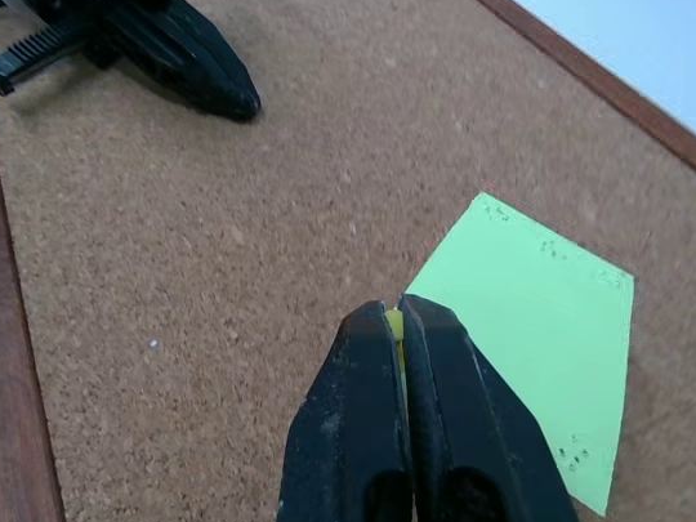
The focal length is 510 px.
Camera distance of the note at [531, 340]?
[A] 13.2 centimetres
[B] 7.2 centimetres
A
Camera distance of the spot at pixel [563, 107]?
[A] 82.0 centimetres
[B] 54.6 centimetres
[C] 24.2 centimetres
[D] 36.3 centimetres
C
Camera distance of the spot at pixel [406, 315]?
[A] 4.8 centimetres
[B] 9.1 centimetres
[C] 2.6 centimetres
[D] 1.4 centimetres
B
